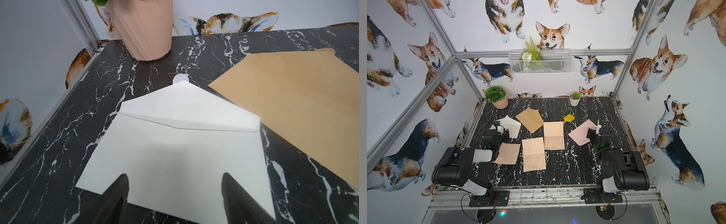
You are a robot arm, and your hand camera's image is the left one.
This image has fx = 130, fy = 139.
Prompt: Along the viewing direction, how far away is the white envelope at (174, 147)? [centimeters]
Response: Roughly 16.8 cm from the viewpoint.

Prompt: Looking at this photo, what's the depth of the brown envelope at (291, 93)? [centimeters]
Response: Close to 20.3 cm.

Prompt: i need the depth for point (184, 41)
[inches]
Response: Approximately 13.3 in.

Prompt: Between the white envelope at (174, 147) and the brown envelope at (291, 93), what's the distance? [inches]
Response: Straight line: 8.1 in.

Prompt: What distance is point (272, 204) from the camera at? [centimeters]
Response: Approximately 12.8 cm.

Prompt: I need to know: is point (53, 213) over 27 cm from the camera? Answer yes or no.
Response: no

